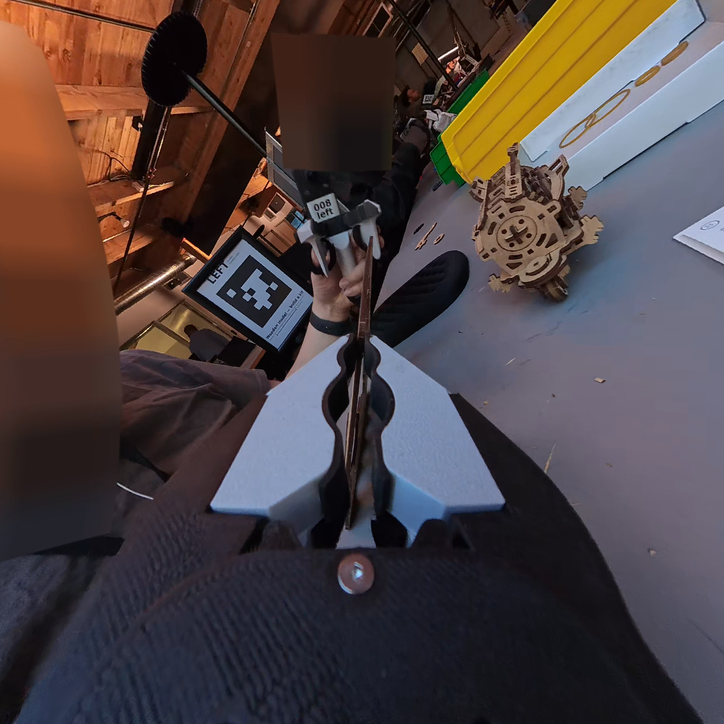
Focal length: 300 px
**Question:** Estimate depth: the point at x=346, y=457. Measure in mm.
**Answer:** 175 mm

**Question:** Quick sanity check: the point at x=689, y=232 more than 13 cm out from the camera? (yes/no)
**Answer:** Yes

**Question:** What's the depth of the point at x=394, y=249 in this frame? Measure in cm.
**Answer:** 93.4 cm

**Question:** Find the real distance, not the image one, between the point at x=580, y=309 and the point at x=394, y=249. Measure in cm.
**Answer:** 80.4 cm

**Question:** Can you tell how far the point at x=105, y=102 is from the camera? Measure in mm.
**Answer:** 2991 mm

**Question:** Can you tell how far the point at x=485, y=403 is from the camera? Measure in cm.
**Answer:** 20.7 cm

